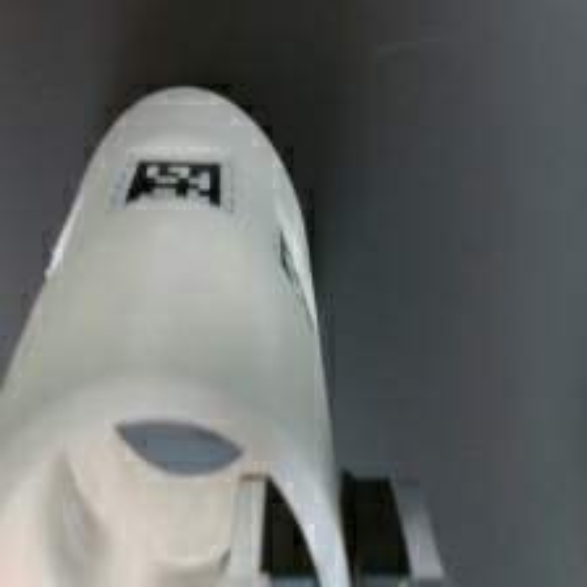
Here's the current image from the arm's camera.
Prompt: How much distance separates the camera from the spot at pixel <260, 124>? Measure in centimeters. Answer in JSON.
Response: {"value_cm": 15.3}

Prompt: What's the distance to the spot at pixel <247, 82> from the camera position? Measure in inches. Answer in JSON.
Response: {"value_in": 5.9}

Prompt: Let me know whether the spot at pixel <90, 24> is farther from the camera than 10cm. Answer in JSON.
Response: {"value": true}

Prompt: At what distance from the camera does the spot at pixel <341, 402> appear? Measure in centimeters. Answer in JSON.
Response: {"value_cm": 17.1}

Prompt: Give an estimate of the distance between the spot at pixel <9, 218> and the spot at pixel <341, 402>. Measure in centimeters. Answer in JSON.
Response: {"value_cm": 13.7}

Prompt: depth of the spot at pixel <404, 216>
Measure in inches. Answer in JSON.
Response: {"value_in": 6.2}

